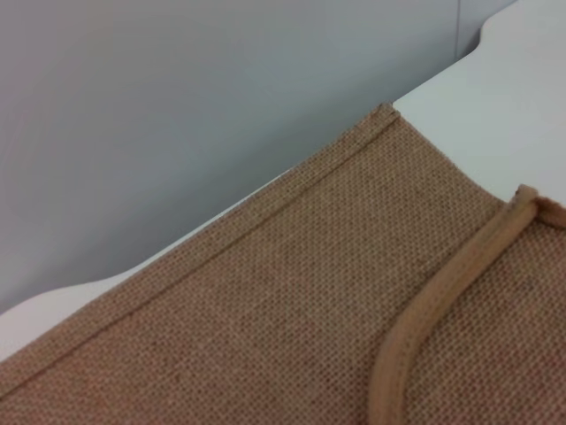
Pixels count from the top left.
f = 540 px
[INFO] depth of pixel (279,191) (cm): 27.7
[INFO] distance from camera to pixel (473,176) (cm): 31.1
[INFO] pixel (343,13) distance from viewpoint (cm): 35.4
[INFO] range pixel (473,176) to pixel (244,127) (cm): 14.3
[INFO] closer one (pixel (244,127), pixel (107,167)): pixel (107,167)
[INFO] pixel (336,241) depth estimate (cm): 25.8
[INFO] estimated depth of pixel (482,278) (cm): 23.5
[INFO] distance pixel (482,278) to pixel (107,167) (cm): 20.1
